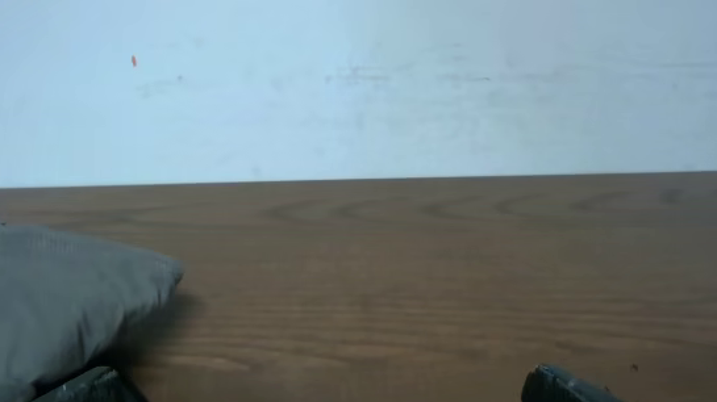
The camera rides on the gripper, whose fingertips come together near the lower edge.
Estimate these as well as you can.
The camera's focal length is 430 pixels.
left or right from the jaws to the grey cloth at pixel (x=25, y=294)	left
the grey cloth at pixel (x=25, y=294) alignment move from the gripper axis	left 0.15 metres, down 0.05 metres
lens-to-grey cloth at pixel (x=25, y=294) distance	0.22 metres
